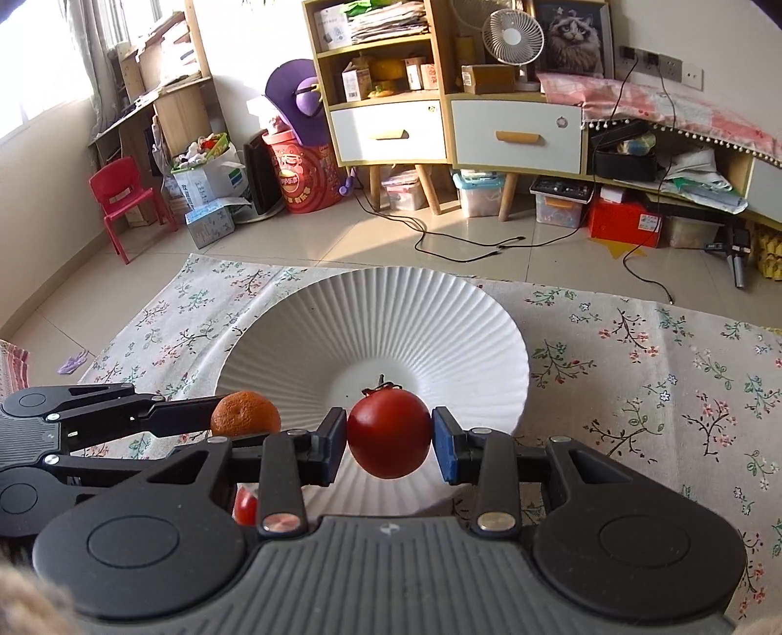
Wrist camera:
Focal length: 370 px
Query: Would the red stemmed tomato make it through a 5 centimetres-wide passage? (Y/N)
Result: Y
